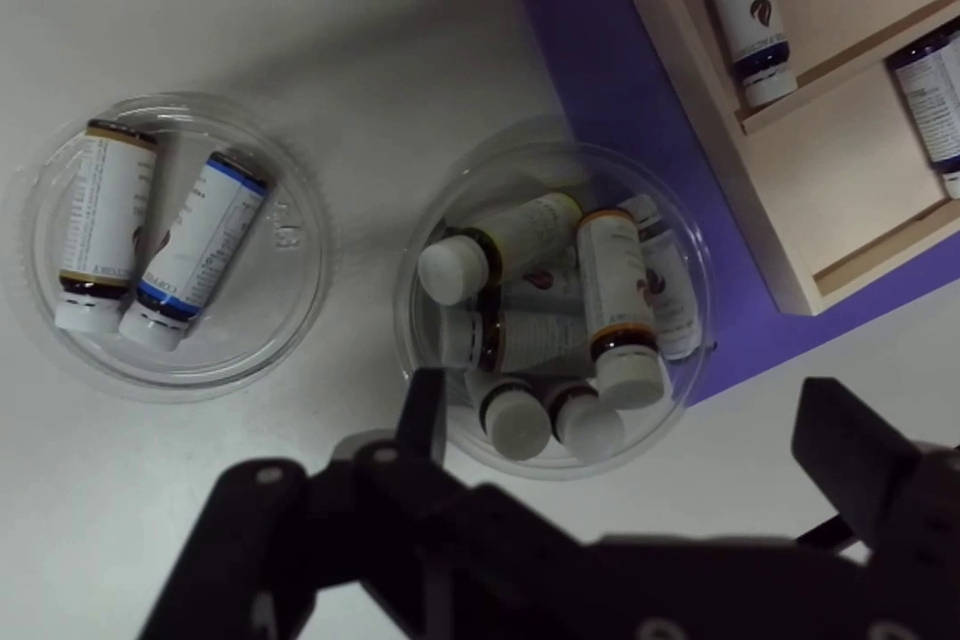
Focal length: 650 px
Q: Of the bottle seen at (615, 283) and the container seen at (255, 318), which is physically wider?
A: container
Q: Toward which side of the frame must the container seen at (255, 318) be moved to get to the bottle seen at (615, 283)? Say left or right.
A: right
